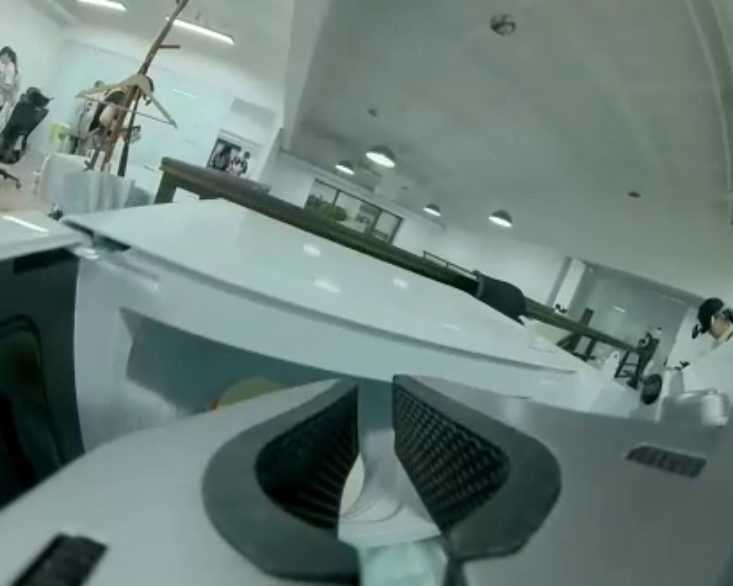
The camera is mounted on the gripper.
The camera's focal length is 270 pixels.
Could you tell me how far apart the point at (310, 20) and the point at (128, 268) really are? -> 206.5 cm
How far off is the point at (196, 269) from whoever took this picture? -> 10.1 cm
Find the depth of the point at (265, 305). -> 11.6 cm
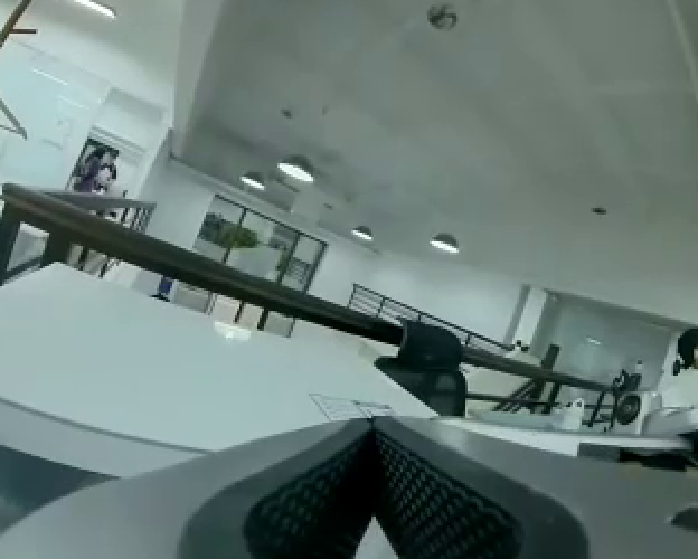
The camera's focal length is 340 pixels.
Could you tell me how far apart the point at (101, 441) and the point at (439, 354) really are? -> 110.8 cm
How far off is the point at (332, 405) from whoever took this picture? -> 28.8 cm
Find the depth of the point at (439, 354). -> 114.2 cm
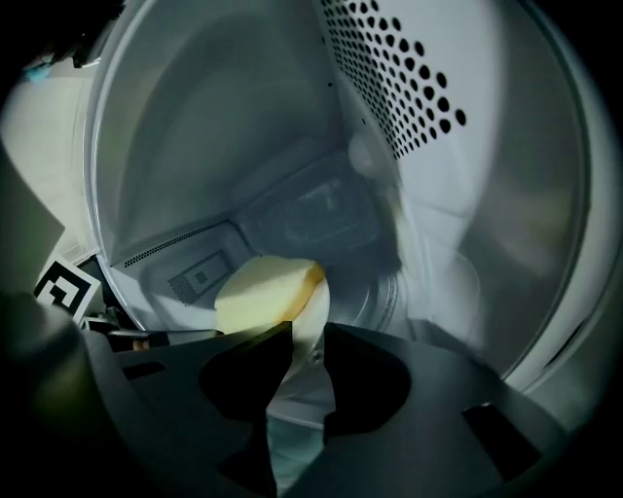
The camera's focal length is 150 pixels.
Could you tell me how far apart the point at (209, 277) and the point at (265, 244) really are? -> 14.1 cm
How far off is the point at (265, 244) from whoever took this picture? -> 33.9 cm
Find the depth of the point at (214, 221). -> 27.2 cm
